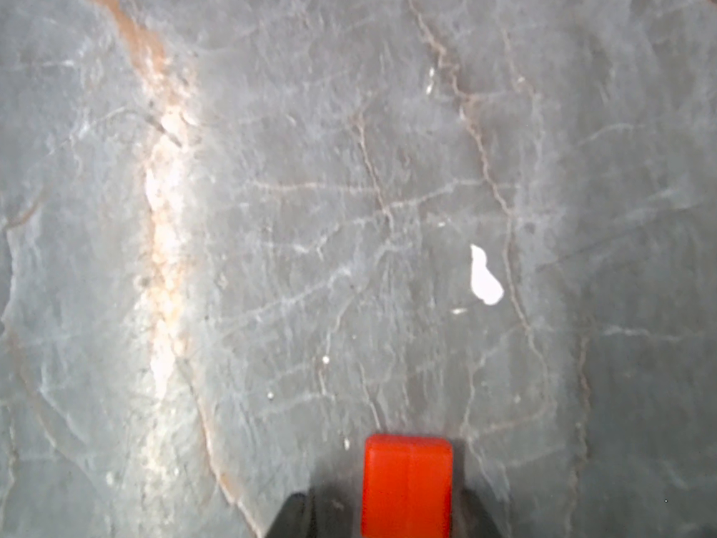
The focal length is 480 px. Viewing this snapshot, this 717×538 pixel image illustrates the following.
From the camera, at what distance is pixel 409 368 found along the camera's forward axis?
0.099 metres

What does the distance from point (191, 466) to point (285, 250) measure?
0.045m

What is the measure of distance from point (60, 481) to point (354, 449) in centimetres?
6.1

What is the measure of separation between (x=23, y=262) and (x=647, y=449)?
134 millimetres

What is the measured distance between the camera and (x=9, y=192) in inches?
4.10

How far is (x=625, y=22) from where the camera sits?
96mm

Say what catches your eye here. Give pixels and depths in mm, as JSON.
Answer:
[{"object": "small red cover", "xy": [408, 487], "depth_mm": 94}, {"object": "dark marble table", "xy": [379, 147], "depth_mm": 99}]

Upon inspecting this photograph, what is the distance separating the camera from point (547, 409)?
98 mm

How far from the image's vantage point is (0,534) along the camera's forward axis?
0.345ft

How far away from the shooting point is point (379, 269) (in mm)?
100

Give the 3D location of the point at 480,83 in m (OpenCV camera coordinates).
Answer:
(0.026, -0.037, 0.098)

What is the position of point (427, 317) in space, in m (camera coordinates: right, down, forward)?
(0.015, 0.009, 0.099)

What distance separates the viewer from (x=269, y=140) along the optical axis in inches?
3.96

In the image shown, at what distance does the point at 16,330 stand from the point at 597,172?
0.410 ft

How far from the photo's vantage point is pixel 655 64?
0.095 meters
